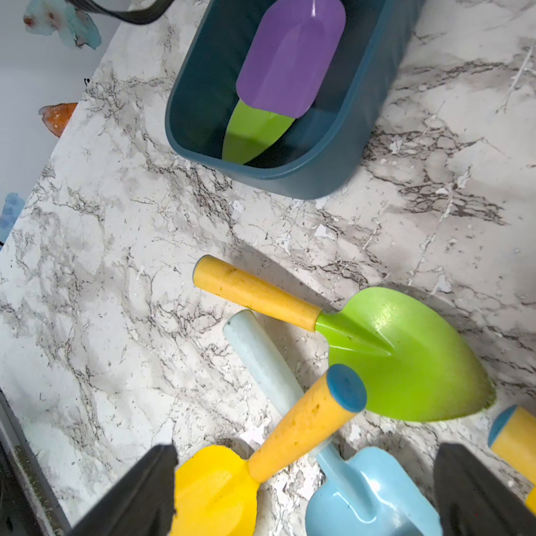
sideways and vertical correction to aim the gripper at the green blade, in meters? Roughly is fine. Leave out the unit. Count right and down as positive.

(-0.04, -0.05)

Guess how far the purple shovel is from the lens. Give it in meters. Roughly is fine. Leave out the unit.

0.30

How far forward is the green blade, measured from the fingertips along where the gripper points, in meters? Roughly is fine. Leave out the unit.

0.26

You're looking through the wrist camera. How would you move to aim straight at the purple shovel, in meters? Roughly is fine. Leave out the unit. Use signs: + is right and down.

(-0.01, -0.11)

